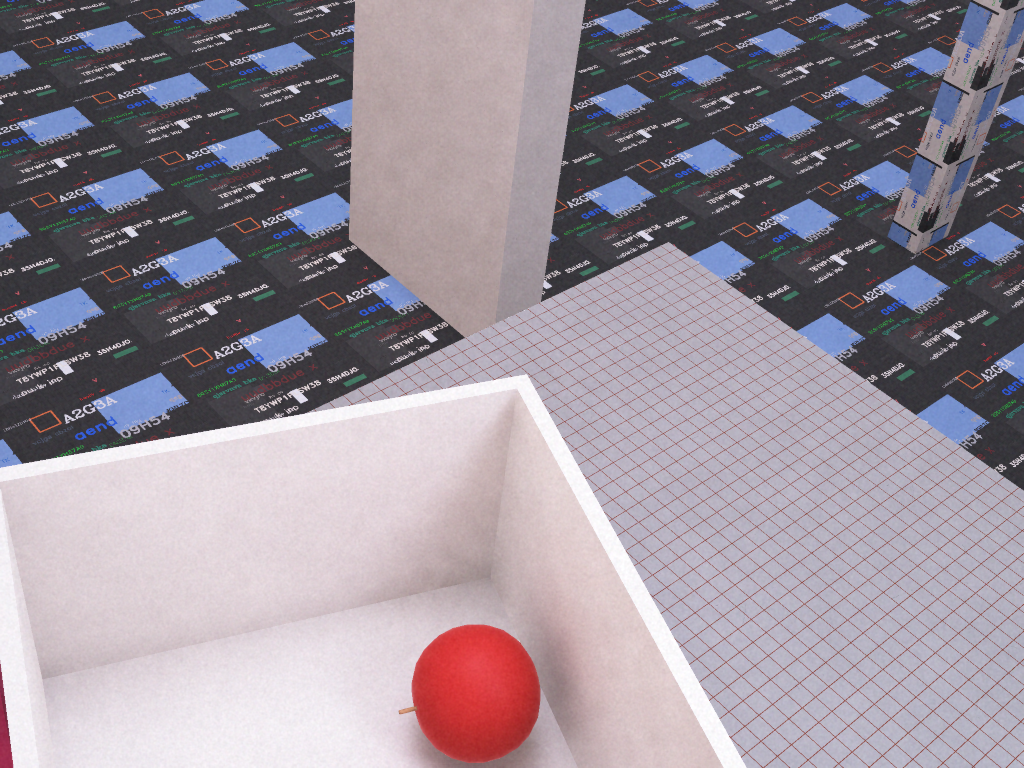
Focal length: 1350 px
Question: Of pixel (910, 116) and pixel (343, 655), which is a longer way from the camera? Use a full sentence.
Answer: In terms of distance to the camera, between pixel (910, 116) and pixel (343, 655) the larger belongs to pixel (910, 116).

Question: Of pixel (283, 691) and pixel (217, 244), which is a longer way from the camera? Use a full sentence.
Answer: In terms of distance to the camera, between pixel (283, 691) and pixel (217, 244) the larger belongs to pixel (217, 244).

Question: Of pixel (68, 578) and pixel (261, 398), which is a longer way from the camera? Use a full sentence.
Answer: In terms of distance to the camera, between pixel (68, 578) and pixel (261, 398) the larger belongs to pixel (261, 398).

